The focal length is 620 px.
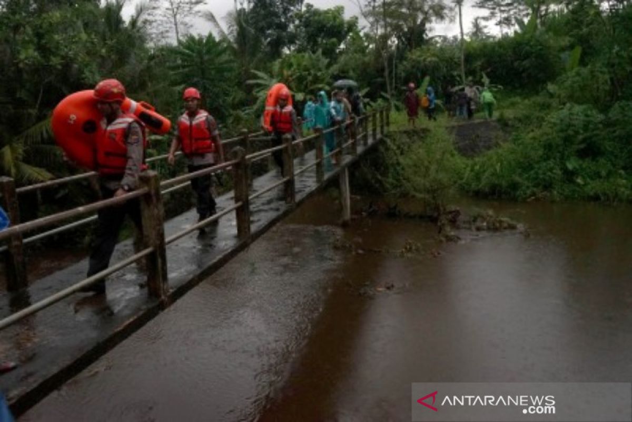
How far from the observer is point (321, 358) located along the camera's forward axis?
7.10 meters

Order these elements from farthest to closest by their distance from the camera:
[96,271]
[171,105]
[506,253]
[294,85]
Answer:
[294,85]
[171,105]
[506,253]
[96,271]

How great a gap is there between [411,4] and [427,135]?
9377mm

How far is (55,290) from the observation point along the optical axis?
4.07 meters

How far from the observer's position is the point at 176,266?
460 centimetres

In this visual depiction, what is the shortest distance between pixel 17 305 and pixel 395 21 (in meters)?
19.9

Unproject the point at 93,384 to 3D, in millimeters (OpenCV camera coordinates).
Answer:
(-2364, 1838, 6551)

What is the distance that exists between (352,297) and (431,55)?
47.6 feet

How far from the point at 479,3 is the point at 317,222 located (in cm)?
2503

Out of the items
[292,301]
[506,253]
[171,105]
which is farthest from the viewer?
[171,105]

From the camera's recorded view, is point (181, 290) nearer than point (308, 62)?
Yes

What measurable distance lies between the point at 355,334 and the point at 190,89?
3.72m

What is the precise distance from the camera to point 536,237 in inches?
461

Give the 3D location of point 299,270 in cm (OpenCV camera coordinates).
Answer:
(-27, 101, 1048)

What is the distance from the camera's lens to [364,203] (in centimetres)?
1547

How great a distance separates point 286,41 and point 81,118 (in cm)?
2222

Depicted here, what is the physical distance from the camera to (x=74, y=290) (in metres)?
3.11

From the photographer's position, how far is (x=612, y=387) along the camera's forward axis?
5949mm

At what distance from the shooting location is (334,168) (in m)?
9.66

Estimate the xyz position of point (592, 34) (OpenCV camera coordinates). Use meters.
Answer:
(7.75, -4.96, 17.30)

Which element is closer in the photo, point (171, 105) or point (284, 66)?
point (171, 105)

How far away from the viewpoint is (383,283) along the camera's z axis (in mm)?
9594

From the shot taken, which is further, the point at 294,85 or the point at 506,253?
the point at 294,85
